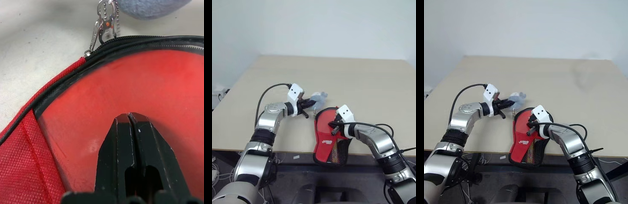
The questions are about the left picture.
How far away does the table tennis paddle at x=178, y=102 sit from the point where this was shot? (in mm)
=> 106
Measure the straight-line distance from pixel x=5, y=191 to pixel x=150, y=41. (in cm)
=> 12.9
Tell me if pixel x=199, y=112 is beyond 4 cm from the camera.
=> yes
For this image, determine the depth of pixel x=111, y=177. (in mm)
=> 57
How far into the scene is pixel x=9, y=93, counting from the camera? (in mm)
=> 135
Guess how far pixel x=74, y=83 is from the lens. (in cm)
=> 11.8
